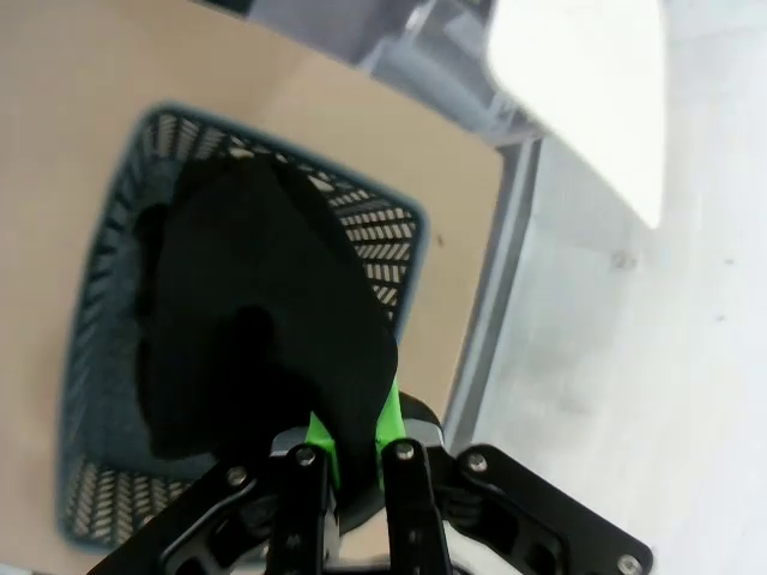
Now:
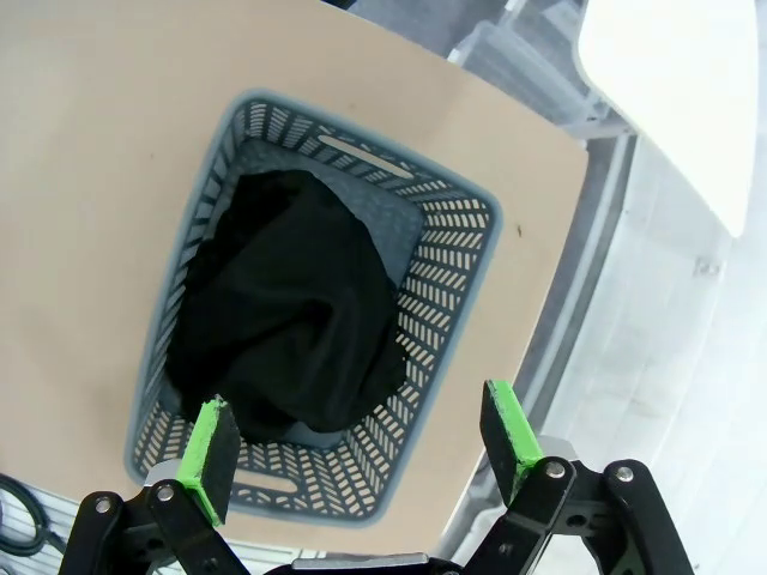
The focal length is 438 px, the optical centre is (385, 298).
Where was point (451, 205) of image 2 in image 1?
[372, 217]
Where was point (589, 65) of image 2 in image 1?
[500, 69]
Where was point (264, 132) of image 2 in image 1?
[173, 151]
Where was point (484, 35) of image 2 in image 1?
[387, 51]
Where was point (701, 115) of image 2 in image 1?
[612, 113]
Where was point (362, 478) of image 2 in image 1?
hidden
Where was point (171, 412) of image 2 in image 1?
[99, 463]
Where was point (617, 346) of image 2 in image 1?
[539, 348]
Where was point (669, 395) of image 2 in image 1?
[598, 390]
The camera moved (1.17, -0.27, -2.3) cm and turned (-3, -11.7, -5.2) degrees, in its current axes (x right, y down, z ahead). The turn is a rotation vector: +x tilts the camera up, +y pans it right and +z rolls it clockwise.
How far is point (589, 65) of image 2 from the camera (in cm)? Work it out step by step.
In image 1: (500, 69)
Lens distortion: too large to triangulate
Depth ≈ 48.9 cm
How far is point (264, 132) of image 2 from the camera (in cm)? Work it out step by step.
In image 1: (173, 151)
Lens distortion: too large to triangulate
Depth ≈ 34.4 cm
